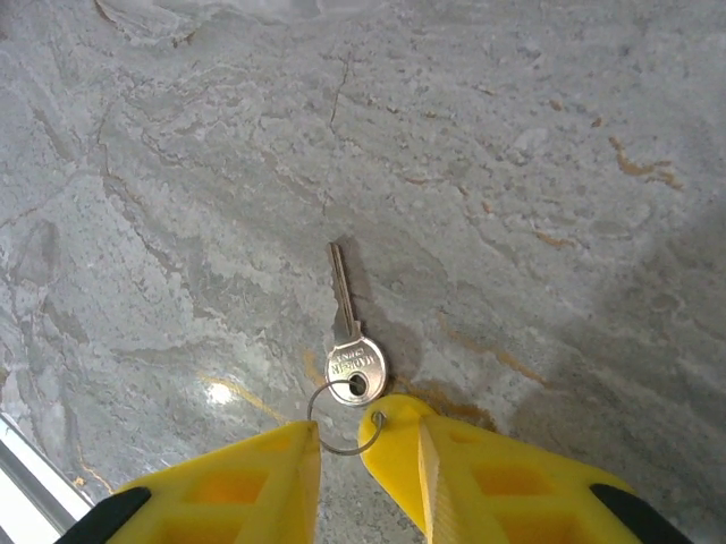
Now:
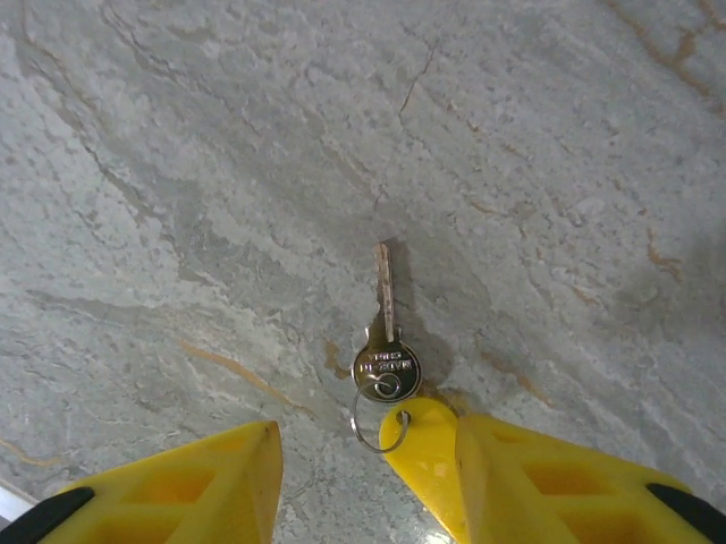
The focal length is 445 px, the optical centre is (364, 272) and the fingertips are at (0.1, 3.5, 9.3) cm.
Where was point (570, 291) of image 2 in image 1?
[533, 239]
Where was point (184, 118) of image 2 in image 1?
[188, 190]
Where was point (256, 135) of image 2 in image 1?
[232, 184]
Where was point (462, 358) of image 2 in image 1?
[430, 343]
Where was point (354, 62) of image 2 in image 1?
[291, 100]
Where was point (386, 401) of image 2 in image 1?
[361, 404]
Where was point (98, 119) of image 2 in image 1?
[142, 210]
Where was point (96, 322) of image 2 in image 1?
[148, 366]
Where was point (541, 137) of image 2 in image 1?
[459, 92]
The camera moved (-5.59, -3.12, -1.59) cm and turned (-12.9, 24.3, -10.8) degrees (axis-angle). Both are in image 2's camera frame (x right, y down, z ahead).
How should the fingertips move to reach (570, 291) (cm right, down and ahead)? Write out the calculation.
Match in image 1: (533, 239)
Lens distortion: small
Corrected for the turn = (533, 239) rotated by (12.9, -24.3, 10.8) degrees = (352, 154)
Disparity in x = 352 - 570 = -218 px
Pixels from centre = 352 - 364 = -12 px
Depth = (focal length × move right - pixels from centre × move ahead) / disparity = (445 × (-5.59) - (-12) × (-1.59)) / (-218) = (-2487.55 - 19.08) / (-218) = -2506.63 / (-218) = 11.5 cm
Right of the camera = (x - centre x) × depth / focal length = (570 - 364) × 11.5 / 445 = 5.3 cm
Down from the camera = (y - centre y) × depth / focal length = (291 - 272) × 11.5 / 445 = 0.5 cm
Offset = (right, down, depth) - fingertips = (5.3, 0.5, 11.5) - (0.1, 3.5, 9.3) = (5.2, -3.0, 2.2) cm
Between the fingers? no
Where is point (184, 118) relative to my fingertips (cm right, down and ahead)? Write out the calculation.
Match in image 1: (188, 190)
Lens distortion: small
Corrected for the turn = (188, 190) rotated by (12.9, -24.3, 10.8) degrees = (-88, -42)
Disparity in x = -88 - 184 = -272 px
Pixels from centre = -88 - 364 = -452 px
Depth = (focal length × move right - pixels from centre × move ahead) / disparity = (445 × (-5.59) - (-452) × (-1.59)) / (-272) = (-2487.55 - 718.68) / (-272) = -3206.23 / (-272) = 11.8 cm
Right of the camera = (x - centre x) × depth / focal length = (184 - 364) × 11.8 / 445 = -4.8 cm
Down from the camera = (y - centre y) × depth / focal length = (118 - 272) × 11.8 / 445 = -4.1 cm
Offset = (right, down, depth) - fingertips = (-4.8, -4.1, 11.8) - (0.1, 3.5, 9.3) = (-4.9, -7.6, 2.5) cm
Between the fingers? no
